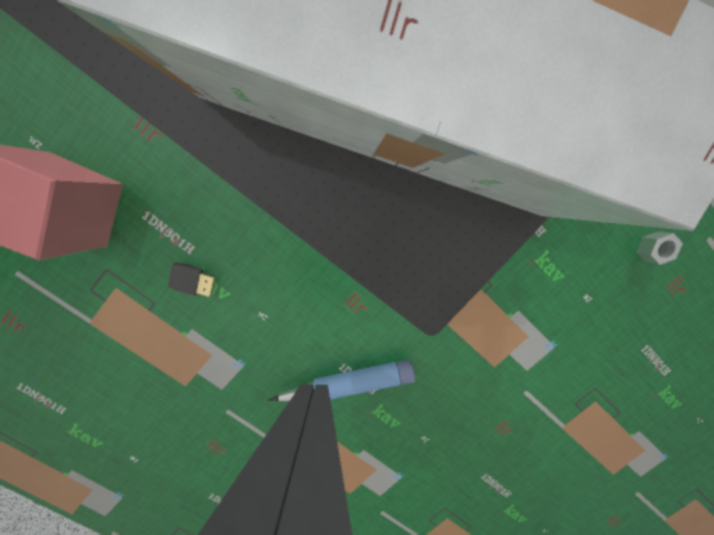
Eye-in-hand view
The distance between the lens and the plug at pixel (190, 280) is 18.5 centimetres.
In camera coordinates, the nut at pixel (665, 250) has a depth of 19.6 centimetres.
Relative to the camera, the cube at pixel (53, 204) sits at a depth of 13.8 centimetres.
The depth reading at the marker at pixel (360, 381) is 20.2 centimetres.
